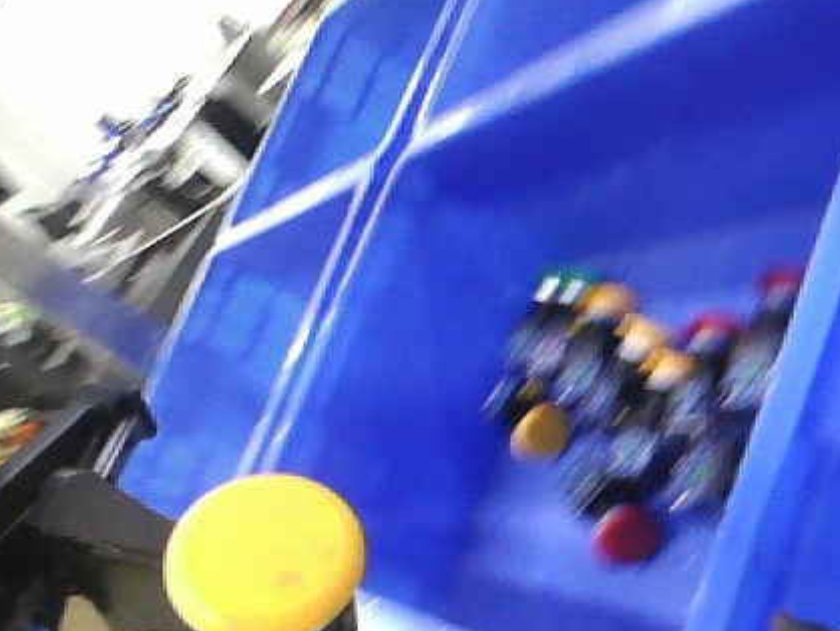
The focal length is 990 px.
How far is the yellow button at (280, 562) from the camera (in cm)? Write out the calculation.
Physical size ≈ 3.7 cm
Endpoints: (165, 562), (364, 562)
Size in pixels = 364 - 165 = 199 px
Depth = focal length * physical size / size in pixels = 990 * 3.7 / 199 = 18.4 cm
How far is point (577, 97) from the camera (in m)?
0.544
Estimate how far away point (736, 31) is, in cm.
45.0
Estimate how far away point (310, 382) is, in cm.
65.8
